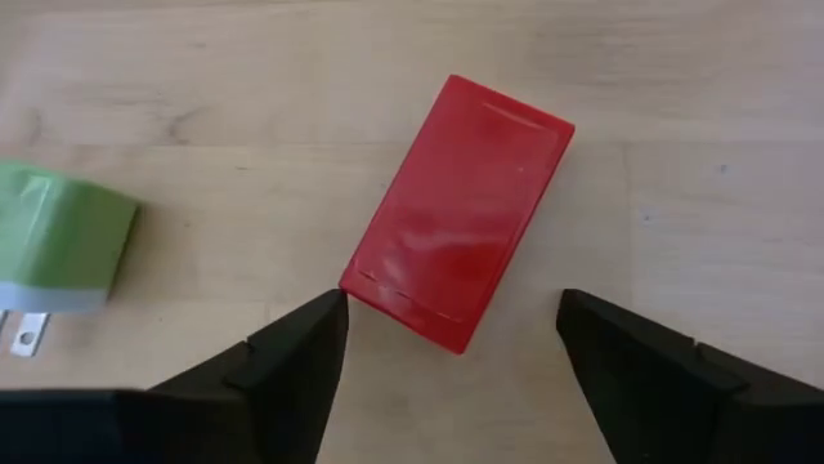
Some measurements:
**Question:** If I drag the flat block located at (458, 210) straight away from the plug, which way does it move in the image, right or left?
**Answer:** right

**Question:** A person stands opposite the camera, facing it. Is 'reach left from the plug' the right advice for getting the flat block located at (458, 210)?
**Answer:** yes

